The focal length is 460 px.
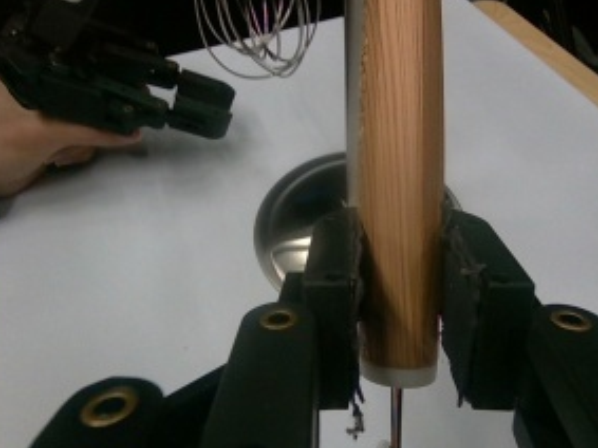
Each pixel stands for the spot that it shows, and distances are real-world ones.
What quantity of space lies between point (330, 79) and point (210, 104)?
13.9 centimetres

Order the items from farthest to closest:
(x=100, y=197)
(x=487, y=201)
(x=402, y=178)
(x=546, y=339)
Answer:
(x=100, y=197) → (x=487, y=201) → (x=402, y=178) → (x=546, y=339)

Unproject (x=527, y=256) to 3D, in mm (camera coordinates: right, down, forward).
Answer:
(154, 22, 295)

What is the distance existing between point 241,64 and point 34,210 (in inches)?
8.73

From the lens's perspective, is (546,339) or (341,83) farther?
(341,83)

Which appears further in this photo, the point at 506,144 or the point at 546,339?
the point at 506,144

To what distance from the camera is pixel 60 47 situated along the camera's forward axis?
11.33 inches

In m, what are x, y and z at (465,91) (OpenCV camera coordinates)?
(0.152, -0.121, 0.405)

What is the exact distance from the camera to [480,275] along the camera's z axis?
0.245ft

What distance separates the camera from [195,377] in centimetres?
26.9

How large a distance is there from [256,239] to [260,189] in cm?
4.8

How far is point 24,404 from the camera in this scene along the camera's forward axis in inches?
10.63

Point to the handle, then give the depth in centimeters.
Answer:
(400, 176), 9.5 centimeters

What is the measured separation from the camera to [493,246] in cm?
8.4

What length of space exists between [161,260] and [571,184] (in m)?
0.304

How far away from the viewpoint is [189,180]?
366 millimetres

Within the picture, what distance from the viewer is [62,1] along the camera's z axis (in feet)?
0.890

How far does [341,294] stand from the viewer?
0.248ft
